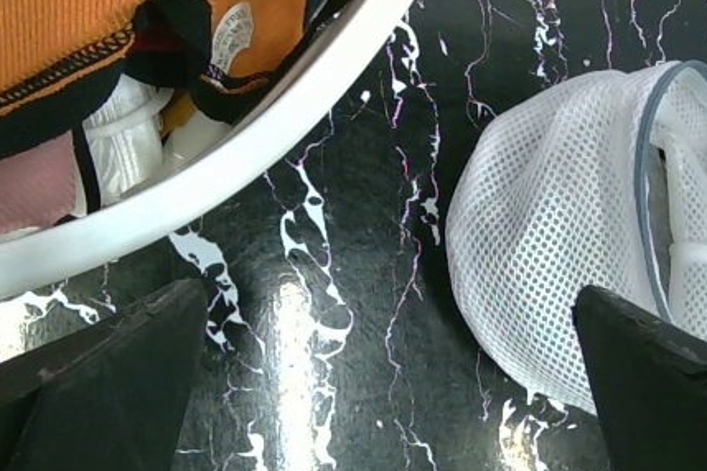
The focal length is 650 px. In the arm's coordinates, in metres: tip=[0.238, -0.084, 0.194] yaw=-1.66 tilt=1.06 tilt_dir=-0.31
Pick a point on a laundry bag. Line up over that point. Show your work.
Laundry bag: at (617, 181)
Going straight down, the gripper lands at: (259, 297)
Error right in the picture ≈ 0.132 m
Error up in the picture ≈ 0.051 m
Picture right, in the arm's axes = (cos(yaw), sin(yaw)) = (cos(-1.66), sin(-1.66)) = (-0.089, -0.996)
Picture up, in the arm's axes = (-sin(yaw), cos(yaw)) = (0.996, -0.089)
Move = error right × picture right + error up × picture up = 0.132 × (-0.089, -0.996) + 0.051 × (0.996, -0.089) = (0.039, -0.136) m
Goal = tip + move = (0.238, -0.084) + (0.039, -0.136) = (0.277, -0.220) m
Length of the move = √(0.039² + (-0.136)²) = 0.141 m
Lined up already (within 0.02 m)? 0.141 ≥ 0.02, so no
